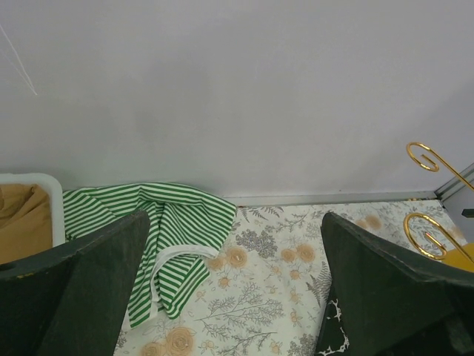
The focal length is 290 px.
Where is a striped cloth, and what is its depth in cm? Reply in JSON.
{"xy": [188, 216], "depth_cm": 55.1}
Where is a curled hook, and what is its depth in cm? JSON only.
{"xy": [435, 167], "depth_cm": 68.6}
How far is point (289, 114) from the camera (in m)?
0.47
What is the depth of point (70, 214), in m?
0.48
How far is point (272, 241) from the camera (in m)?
0.58
